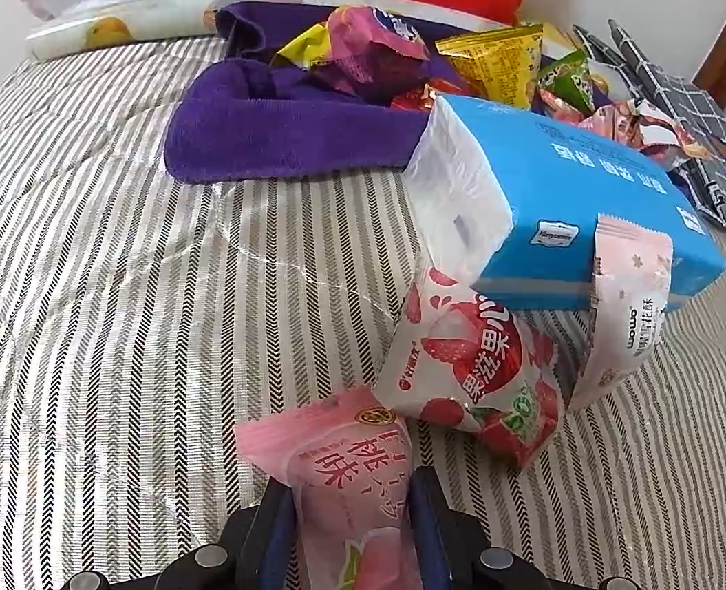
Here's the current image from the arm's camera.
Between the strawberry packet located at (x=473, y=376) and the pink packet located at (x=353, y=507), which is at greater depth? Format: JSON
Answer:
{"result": "strawberry packet"}
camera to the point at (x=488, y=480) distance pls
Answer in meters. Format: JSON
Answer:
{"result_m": 0.130}
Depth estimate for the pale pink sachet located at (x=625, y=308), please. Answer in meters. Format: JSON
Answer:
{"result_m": 0.137}
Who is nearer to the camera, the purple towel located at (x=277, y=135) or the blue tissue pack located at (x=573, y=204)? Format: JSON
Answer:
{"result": "blue tissue pack"}
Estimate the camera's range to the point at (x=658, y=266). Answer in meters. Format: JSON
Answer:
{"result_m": 0.139}
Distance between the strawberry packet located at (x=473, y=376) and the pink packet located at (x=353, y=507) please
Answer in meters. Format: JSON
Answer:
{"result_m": 0.055}
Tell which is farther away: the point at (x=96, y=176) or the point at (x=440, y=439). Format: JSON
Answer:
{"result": "point at (x=96, y=176)"}
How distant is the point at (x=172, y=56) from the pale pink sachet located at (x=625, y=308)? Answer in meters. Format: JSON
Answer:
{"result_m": 0.353}
